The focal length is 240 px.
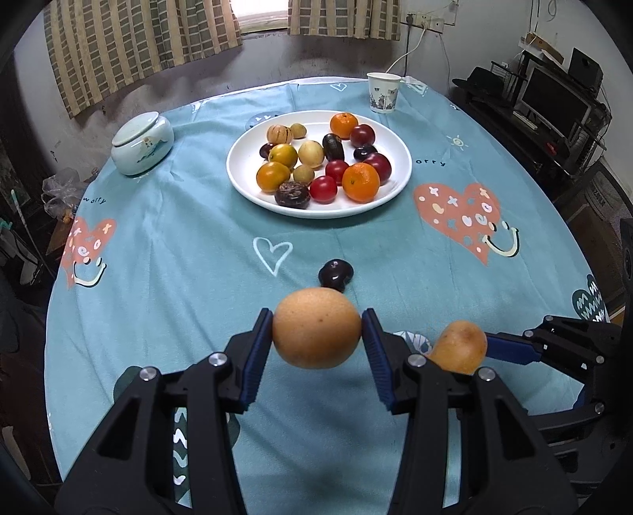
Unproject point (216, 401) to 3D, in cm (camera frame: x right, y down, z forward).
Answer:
(-2.9, 4.4, 5.7)

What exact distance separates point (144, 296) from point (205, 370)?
0.22 meters

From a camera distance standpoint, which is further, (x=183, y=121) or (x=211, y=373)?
(x=183, y=121)

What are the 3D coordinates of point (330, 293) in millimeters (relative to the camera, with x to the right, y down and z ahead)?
(7, 21, 118)

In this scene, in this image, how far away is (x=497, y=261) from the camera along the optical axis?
247 millimetres

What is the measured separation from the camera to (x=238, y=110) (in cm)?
44.9

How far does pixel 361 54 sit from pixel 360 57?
18 millimetres

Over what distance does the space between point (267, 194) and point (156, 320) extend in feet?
0.65

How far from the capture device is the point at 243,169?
0.32 meters

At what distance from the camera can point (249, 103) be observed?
46.8 cm

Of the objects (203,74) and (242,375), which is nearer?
(242,375)

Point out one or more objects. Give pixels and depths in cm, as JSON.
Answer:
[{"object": "orange-brown fruit", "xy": [459, 347], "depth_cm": 10.9}, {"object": "white plate", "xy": [400, 159], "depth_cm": 31.3}, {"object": "paper cup", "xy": [383, 92], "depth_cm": 39.8}, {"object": "lidded pale ceramic jar", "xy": [141, 143], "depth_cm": 31.0}, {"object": "round tan fruit", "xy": [317, 328], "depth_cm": 10.5}]

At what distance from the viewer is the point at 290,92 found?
0.47 m

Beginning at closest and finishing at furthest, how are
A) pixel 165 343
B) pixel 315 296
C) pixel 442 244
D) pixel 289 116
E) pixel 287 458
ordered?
pixel 315 296 < pixel 287 458 < pixel 165 343 < pixel 442 244 < pixel 289 116

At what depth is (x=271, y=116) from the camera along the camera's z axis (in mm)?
426

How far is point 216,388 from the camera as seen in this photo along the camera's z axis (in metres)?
0.06

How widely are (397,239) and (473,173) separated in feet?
0.70

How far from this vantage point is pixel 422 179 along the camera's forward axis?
1.052ft
